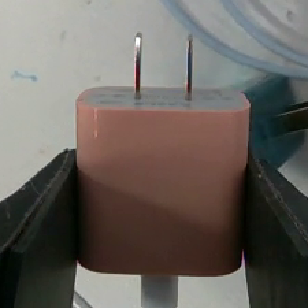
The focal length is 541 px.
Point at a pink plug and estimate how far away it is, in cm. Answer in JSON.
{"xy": [160, 176], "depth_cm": 12.5}
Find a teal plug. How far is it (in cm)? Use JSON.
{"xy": [286, 114], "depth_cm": 17.7}
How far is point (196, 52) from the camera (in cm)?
20.0
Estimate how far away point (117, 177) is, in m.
0.13
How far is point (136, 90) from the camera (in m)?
0.14
